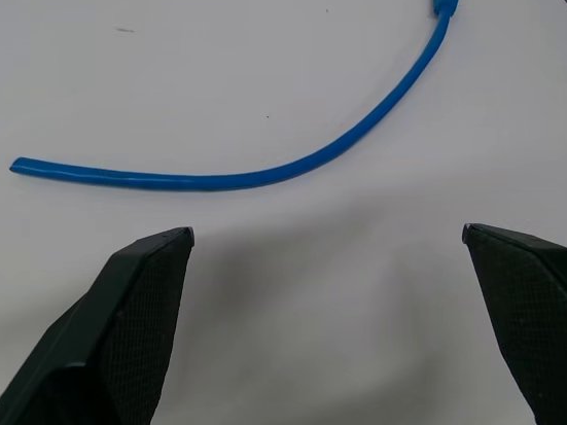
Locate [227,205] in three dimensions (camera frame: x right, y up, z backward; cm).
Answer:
(-1.7, 0.2, -12.3)

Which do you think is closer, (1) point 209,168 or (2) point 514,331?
(2) point 514,331

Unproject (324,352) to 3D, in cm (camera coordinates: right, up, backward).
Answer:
(1.2, -4.0, -11.6)

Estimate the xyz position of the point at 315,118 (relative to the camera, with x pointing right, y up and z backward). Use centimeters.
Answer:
(1.1, 3.3, -14.2)

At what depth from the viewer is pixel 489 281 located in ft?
0.301

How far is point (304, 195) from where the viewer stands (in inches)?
5.10

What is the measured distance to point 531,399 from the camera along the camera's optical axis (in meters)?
0.074

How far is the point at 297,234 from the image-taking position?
125mm

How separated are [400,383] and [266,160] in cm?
7.9

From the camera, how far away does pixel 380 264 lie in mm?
129

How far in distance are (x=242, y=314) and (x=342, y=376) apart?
0.111ft

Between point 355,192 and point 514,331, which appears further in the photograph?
point 355,192

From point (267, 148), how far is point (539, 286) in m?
0.087

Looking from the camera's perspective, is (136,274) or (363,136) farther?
(363,136)

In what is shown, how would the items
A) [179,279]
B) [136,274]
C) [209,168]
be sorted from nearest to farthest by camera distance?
[136,274] → [179,279] → [209,168]

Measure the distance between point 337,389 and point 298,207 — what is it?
5.4cm

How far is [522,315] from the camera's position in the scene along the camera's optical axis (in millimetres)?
78

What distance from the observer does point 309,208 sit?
0.128m

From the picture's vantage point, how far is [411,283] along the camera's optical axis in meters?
0.129

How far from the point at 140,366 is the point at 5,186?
75 millimetres

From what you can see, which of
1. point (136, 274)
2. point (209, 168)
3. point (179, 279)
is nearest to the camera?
point (136, 274)

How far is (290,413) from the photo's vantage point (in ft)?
0.349

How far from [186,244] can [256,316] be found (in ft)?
0.096
